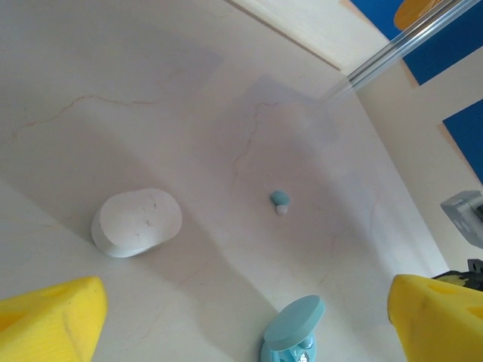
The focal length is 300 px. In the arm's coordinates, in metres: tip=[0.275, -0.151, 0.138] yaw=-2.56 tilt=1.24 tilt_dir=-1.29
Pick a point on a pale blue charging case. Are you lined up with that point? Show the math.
Pale blue charging case: pixel (289, 341)
Where the gripper would land if lowered vertically: (105, 347)
Gap right in the picture: about 0.105 m
Gap up in the picture: about 0.008 m
Picture right, in the arm's axes = (cos(yaw), sin(yaw)) = (cos(-2.56), sin(-2.56)) = (-0.836, -0.549)
Picture up, in the arm's axes = (-sin(yaw), cos(yaw)) = (0.549, -0.836)
Move = gap right * picture right + gap up * picture up = 0.105 * (-0.836, -0.549) + 0.008 * (0.549, -0.836) = (-0.083, -0.064) m
New position = tip + move = (0.275, -0.151) + (-0.083, -0.064) = (0.192, -0.215) m
Distance to move = sqrt((-0.083)^2 + (-0.064)^2) = 0.105 m
Lined up (within 0.02 m)? 0.105 >= 0.02, so no
